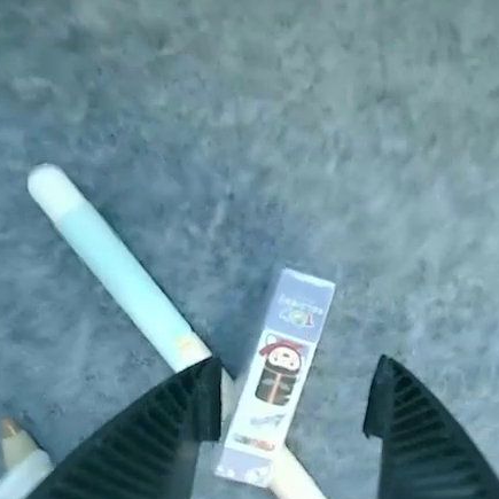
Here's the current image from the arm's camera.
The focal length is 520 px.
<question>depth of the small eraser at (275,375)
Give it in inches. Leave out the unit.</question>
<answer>5.6</answer>
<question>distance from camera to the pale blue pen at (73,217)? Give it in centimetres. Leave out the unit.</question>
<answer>14.9</answer>
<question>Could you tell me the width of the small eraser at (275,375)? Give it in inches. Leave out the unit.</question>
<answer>0.6</answer>
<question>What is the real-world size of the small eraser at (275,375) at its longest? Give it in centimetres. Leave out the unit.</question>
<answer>5.9</answer>
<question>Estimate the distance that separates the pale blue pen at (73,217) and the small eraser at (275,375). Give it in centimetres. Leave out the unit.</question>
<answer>7.3</answer>
